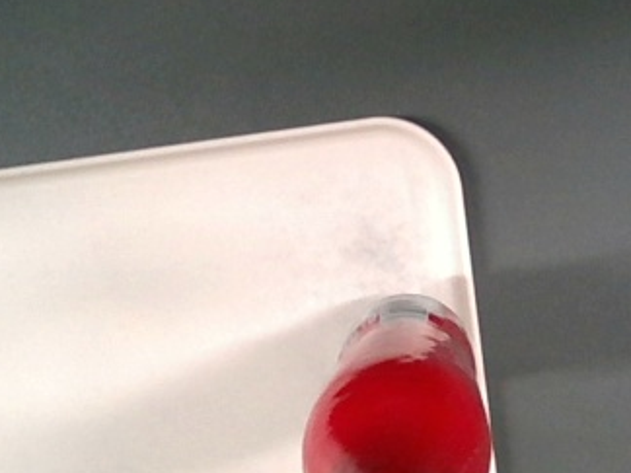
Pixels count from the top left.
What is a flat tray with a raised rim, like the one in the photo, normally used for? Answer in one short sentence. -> It is used for holding or carrying things.
Out of pixel <254, 331> and the spot at <396, 417>, which one is the farther away? Use a full sentence. -> Of pixel <254, 331> and the spot at <396, 417>, the one farther from the camera is pixel <254, 331>.
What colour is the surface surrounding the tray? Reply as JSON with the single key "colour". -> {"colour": "grey"}
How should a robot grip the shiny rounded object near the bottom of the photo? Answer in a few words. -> Gently but firmly, around its sides.
how far between pixel <76, 318> and the spot at <396, 417>
I need it in cm. Use a full sentence. -> Taking depth into account, pixel <76, 318> and the spot at <396, 417> are 23.1 centimeters apart.
